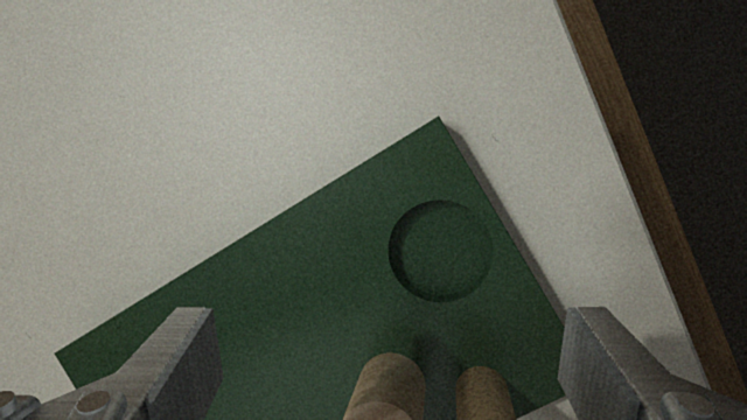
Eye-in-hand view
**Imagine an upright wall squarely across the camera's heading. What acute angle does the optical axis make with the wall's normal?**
80°.

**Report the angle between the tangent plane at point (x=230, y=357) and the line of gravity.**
90°.

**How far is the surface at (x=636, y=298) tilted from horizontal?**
0°.

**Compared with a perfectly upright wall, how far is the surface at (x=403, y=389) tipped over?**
0°.

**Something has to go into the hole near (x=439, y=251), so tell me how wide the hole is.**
4.2 centimeters.

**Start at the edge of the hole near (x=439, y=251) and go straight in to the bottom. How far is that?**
1.1 centimeters.

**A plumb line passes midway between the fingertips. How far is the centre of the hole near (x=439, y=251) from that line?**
1.1 centimeters.

